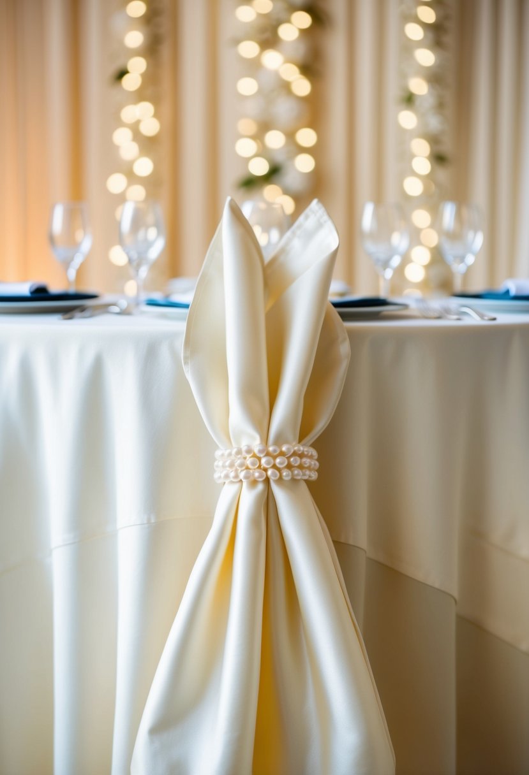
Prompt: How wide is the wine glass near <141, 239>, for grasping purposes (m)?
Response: 0.08 m.

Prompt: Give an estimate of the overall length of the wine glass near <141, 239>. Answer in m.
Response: 0.20 m.

